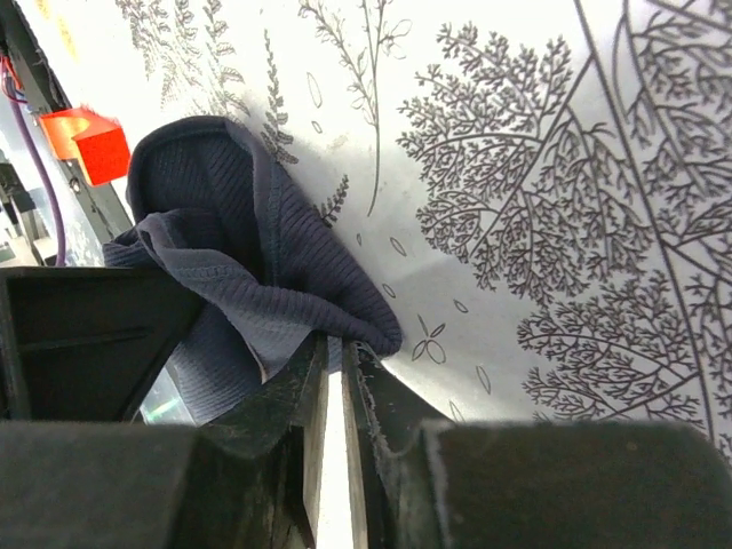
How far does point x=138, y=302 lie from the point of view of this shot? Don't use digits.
eighteen centimetres

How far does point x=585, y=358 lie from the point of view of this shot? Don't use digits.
ten centimetres

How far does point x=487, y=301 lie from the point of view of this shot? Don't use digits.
eleven centimetres

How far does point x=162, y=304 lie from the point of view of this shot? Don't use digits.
eighteen centimetres

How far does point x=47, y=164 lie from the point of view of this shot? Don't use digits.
forty-five centimetres

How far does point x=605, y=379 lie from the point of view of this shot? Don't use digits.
nine centimetres

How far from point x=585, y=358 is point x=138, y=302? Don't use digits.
fifteen centimetres

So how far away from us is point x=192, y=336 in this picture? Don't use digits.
nineteen centimetres

